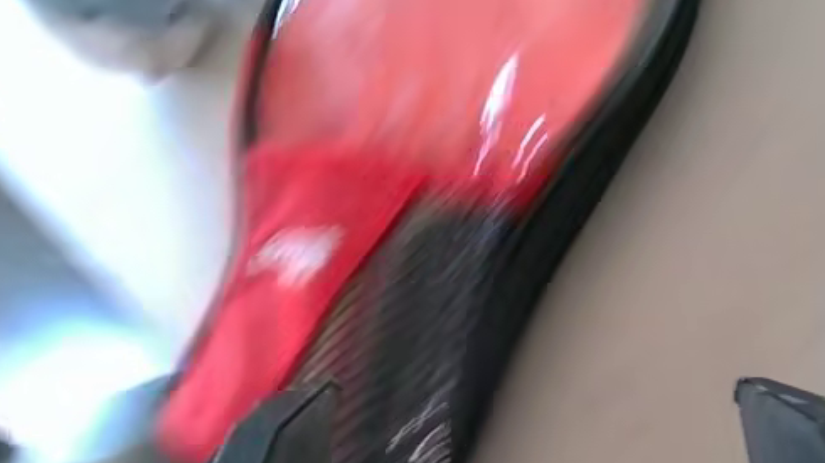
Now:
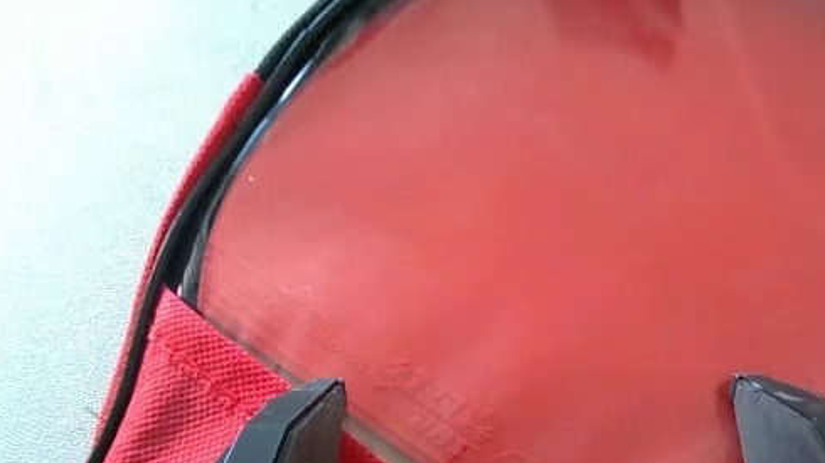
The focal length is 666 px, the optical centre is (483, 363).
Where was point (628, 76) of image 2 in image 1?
out of view
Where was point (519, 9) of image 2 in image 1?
out of view
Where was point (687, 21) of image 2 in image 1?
out of view
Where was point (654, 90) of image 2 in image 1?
out of view
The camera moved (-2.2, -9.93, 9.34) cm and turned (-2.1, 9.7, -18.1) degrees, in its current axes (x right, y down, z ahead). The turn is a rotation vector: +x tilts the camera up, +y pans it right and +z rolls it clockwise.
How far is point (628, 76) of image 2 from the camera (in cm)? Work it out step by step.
Same point in image 1: out of view, so can't triangulate
Depth ≈ 14.8 cm
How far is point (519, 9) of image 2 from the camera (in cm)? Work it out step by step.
Same point in image 1: out of view, so can't triangulate
Depth ≈ 15.4 cm
